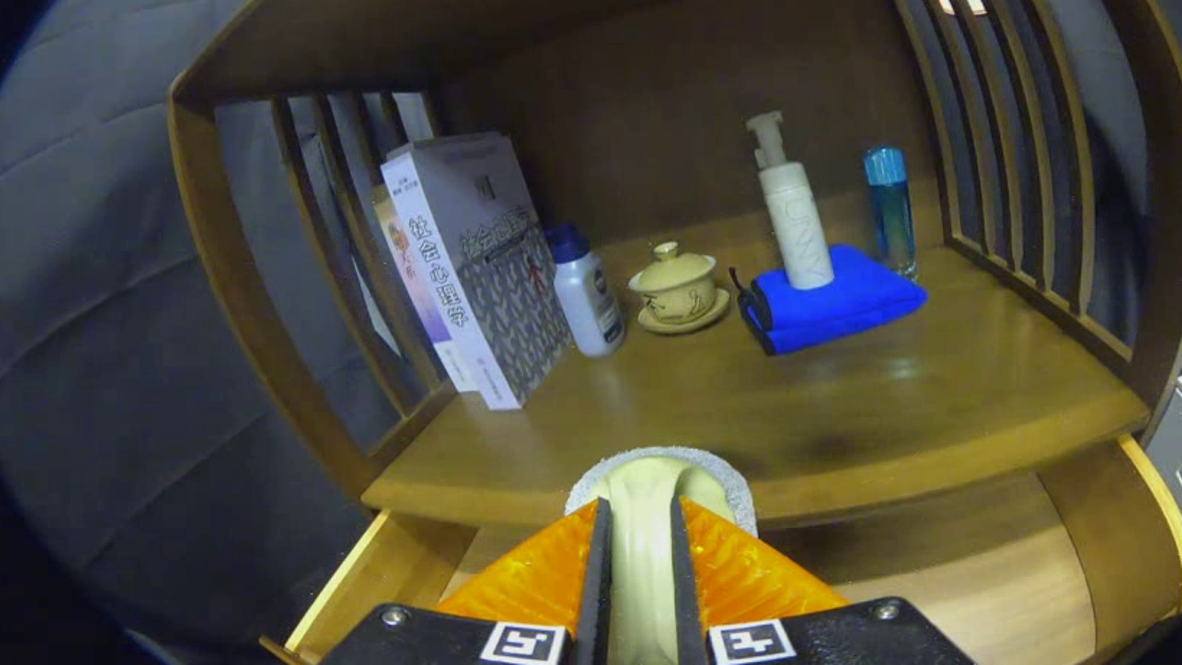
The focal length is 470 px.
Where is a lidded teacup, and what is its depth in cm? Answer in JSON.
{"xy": [679, 287], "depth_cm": 39.7}
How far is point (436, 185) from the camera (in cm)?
32.6
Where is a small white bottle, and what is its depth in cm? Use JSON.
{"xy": [587, 287], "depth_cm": 40.3}
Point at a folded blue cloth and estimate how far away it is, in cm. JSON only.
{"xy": [833, 303], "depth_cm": 35.3}
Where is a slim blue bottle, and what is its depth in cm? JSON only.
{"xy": [892, 205], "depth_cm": 35.8}
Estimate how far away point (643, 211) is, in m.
0.508
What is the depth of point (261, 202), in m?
0.671
